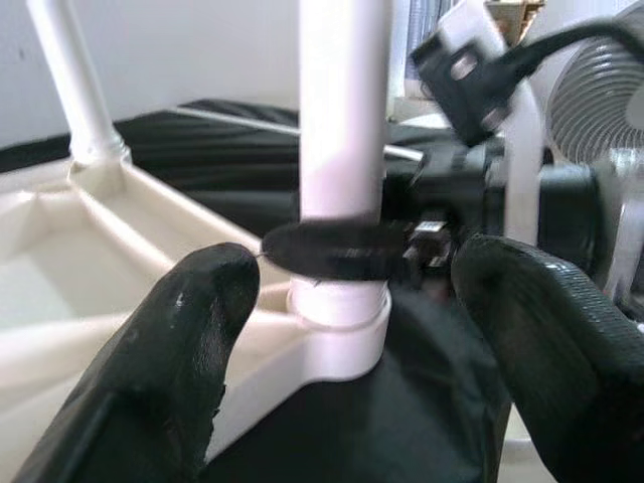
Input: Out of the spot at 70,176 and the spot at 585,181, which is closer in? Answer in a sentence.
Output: The spot at 585,181 is nearer.
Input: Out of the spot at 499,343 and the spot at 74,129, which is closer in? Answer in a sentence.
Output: The spot at 499,343 is nearer.
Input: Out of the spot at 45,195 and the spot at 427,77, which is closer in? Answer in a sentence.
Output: The spot at 427,77 is nearer.
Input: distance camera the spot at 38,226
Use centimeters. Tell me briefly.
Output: Roughly 35.4 cm.
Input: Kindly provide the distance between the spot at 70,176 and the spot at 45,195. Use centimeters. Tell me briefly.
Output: ~4.5 cm
